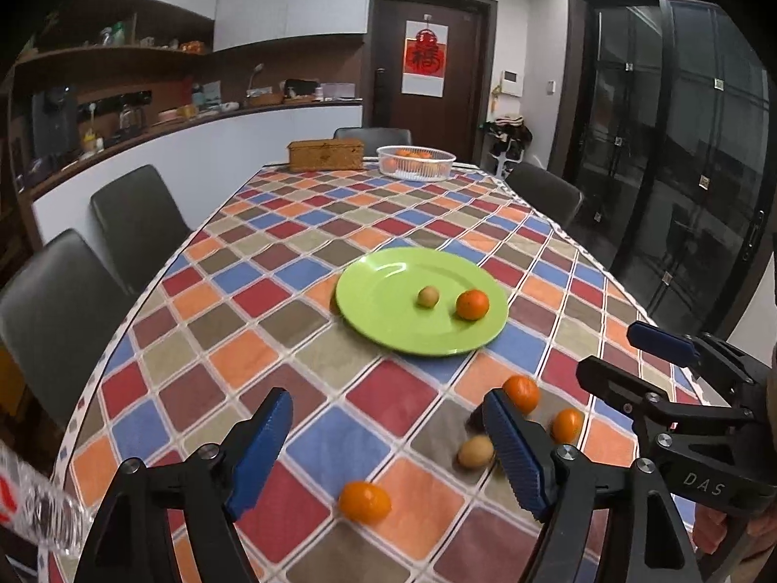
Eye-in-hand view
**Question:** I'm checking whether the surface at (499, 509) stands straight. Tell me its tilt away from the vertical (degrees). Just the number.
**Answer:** 90

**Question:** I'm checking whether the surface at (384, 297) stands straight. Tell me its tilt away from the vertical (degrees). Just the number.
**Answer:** 86

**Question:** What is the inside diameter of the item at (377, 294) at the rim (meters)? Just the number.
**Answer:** 0.20

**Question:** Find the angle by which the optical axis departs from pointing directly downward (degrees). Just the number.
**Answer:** 54

